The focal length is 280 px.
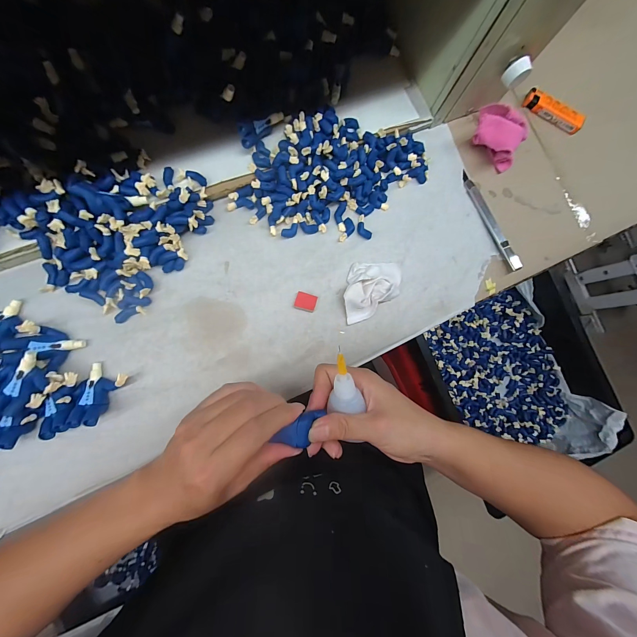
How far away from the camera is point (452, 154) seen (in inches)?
13.64

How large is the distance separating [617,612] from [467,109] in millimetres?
476

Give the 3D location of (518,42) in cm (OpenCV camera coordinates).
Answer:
(19.4, -26.9, 27.0)

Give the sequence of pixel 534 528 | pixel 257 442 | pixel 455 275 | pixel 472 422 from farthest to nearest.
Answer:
1. pixel 472 422
2. pixel 455 275
3. pixel 534 528
4. pixel 257 442

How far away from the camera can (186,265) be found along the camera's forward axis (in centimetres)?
29.5

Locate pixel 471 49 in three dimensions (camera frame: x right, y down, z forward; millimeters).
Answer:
(144, -252, 260)

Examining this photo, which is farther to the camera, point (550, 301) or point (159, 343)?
point (550, 301)

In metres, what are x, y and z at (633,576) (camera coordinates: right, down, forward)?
(0.214, 0.175, 0.189)

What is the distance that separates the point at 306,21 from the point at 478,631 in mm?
530

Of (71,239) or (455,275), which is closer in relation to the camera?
(71,239)

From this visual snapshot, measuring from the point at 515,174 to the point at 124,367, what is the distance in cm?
50.1

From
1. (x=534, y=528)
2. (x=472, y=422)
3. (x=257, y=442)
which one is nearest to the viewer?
(x=257, y=442)

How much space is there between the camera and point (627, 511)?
23.5cm

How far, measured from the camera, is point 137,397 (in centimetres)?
27.5

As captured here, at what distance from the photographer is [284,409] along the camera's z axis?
194 mm

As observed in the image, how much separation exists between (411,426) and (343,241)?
0.205 meters

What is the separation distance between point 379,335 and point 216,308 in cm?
17.9

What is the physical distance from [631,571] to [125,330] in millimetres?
451

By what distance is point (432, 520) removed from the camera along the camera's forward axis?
364mm

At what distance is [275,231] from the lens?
1.004ft

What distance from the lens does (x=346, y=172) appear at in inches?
11.81

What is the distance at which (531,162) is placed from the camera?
13.92 inches
